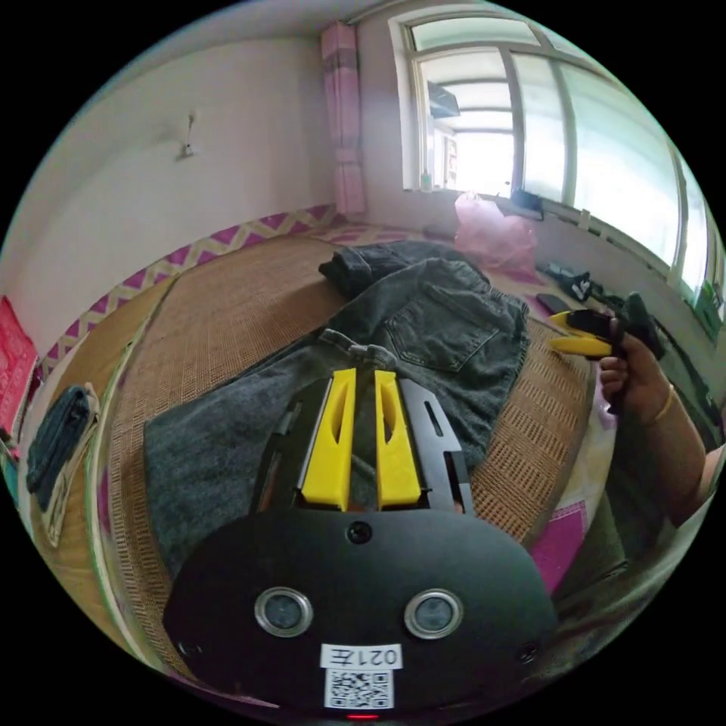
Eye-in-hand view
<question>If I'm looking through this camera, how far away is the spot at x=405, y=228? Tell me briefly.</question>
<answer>The depth is 1.401 meters.</answer>
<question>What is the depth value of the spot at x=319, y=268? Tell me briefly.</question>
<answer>0.620 meters, roughly.</answer>
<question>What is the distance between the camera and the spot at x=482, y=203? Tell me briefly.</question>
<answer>I'd estimate 0.666 meters.</answer>
